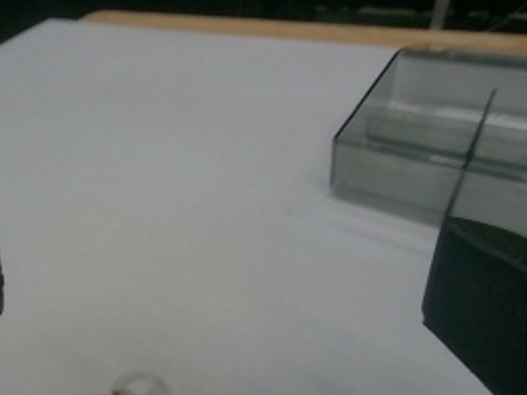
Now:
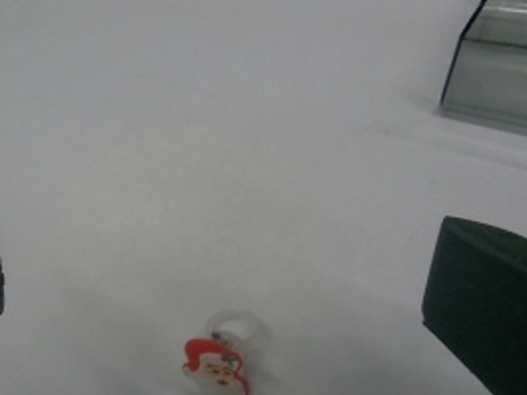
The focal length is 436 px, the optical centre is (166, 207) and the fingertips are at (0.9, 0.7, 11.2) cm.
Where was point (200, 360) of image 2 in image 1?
out of view
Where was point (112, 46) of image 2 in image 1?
[67, 128]
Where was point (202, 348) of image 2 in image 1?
out of view
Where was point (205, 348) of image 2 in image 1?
out of view
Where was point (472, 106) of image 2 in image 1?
[358, 190]
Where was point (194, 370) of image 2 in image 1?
out of view
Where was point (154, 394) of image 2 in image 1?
out of view
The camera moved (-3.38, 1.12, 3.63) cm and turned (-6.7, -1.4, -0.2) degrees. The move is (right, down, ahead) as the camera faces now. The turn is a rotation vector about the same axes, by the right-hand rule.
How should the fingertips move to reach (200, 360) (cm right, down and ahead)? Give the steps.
Match in image 1: out of view, so can't triangulate
Depth ≈ 14.2 cm
Right of the camera = (x − centre x) × depth ÷ focal length = (200 − 166) × 14.2 ÷ 436 = 1.1 cm
Down from the camera = (y − centre y) × depth ÷ focal length = (360 − 207) × 14.2 ÷ 436 = 5.0 cm
Offset = (right, down, depth) − fingertips = (1.1, 5.0, 14.2) − (0.9, 0.7, 11.2) = (0.2, 4.3, 3.0) cm
Between the fingers? no
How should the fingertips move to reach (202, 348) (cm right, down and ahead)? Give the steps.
Match in image 1: out of view, so can't triangulate
Depth ≈ 14.0 cm
Right of the camera = (x − centre x) × depth ÷ focal length = (202 − 166) × 14.0 ÷ 436 = 1.2 cm
Down from the camera = (y − centre y) × depth ÷ focal length = (348 − 207) × 14.0 ÷ 436 = 4.5 cm
Offset = (right, down, depth) − fingertips = (1.2, 4.5, 14.0) − (0.9, 0.7, 11.2) = (0.3, 3.8, 2.8) cm
Between the fingers? no
